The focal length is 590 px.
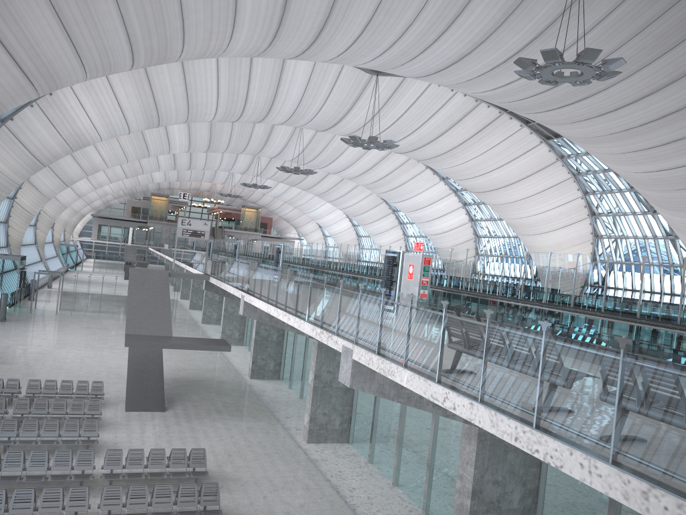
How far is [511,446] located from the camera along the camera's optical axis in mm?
11649

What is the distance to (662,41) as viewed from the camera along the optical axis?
27383 mm

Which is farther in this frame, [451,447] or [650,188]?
[650,188]

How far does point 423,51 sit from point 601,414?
26717 millimetres

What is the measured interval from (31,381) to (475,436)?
1722 cm

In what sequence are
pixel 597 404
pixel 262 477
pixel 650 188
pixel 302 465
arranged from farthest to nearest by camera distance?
pixel 650 188
pixel 302 465
pixel 262 477
pixel 597 404

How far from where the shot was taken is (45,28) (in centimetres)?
2111

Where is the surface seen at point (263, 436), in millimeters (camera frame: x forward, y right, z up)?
(20670, -2762, -6235)

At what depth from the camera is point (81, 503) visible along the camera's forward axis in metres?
13.3

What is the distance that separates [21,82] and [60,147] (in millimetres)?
18129

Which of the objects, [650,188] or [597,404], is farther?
[650,188]

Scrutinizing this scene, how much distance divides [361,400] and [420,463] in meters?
4.56

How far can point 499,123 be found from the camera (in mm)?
45140

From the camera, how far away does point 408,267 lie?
16288 millimetres

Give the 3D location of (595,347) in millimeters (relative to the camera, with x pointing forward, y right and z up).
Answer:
(5192, 2204, -787)

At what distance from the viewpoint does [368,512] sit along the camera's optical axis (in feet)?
51.1

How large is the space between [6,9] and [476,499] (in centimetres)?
2066

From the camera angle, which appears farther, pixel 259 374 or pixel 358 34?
pixel 259 374

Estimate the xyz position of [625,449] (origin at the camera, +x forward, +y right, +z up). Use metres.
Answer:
(4.78, 2.27, -1.55)

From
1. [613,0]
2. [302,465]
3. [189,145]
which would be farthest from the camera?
[189,145]

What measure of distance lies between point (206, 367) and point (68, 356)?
6.91 m

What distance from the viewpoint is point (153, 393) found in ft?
76.5

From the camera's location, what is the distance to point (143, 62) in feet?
86.5
